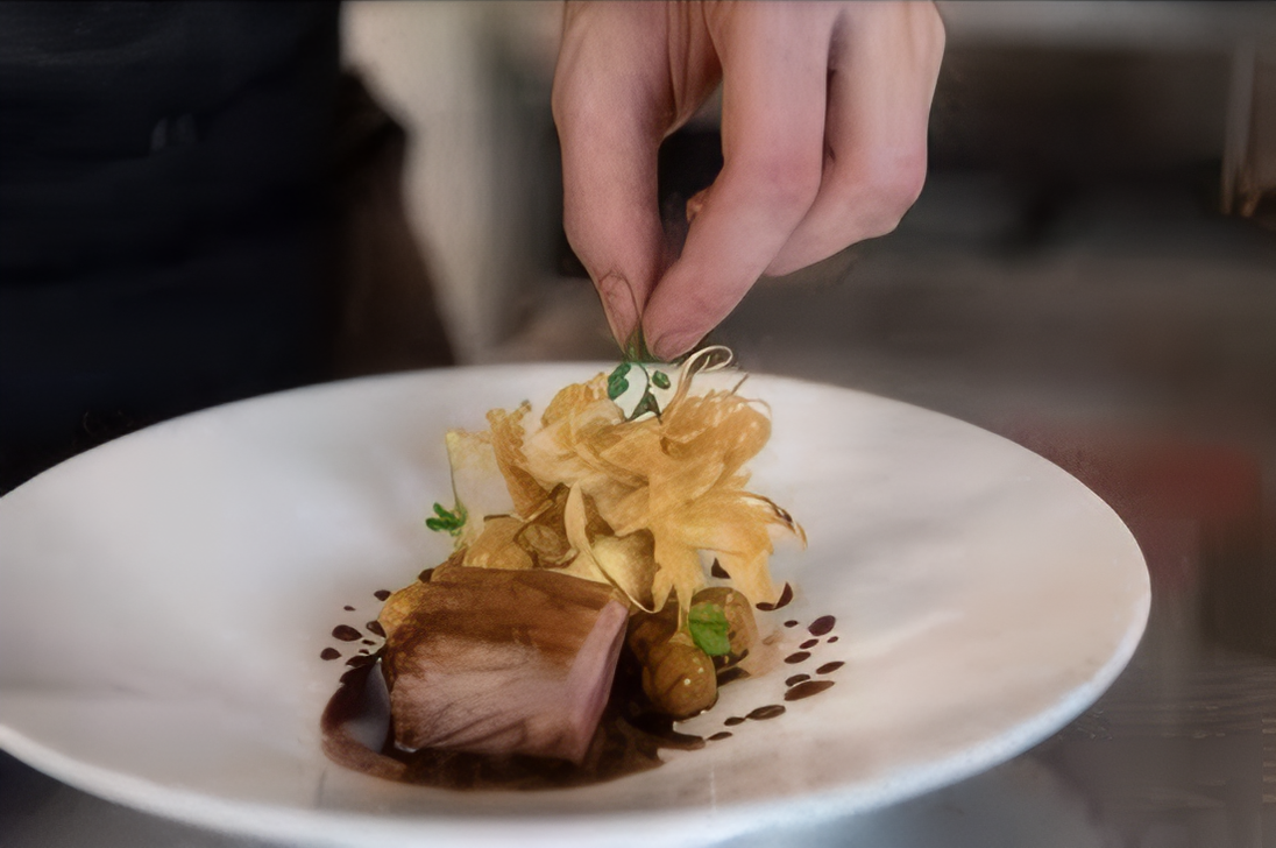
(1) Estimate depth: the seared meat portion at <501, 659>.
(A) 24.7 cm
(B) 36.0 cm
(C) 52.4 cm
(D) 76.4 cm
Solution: B
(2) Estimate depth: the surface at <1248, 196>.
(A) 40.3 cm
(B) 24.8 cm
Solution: A
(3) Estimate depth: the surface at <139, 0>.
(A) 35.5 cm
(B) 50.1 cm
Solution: B
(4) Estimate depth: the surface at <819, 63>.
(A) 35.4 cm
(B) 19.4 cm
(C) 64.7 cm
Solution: A
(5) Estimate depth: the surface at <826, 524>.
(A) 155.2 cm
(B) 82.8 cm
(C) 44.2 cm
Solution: C
